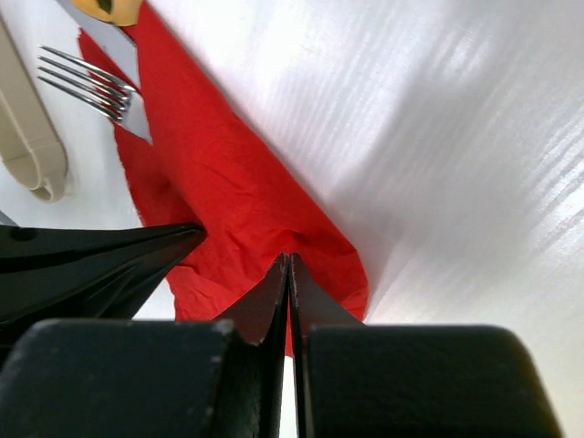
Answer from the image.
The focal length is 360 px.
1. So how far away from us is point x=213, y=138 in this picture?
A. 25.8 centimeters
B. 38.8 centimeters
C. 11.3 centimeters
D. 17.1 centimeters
D. 17.1 centimeters
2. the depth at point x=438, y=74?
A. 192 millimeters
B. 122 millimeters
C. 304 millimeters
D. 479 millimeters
B. 122 millimeters
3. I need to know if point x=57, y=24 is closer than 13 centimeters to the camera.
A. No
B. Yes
A. No
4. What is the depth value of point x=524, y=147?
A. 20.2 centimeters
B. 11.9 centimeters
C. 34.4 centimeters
B. 11.9 centimeters
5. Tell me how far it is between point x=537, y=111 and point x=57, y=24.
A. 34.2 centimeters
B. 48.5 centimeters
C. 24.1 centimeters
C. 24.1 centimeters
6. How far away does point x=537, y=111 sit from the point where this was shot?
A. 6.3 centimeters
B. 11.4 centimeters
B. 11.4 centimeters
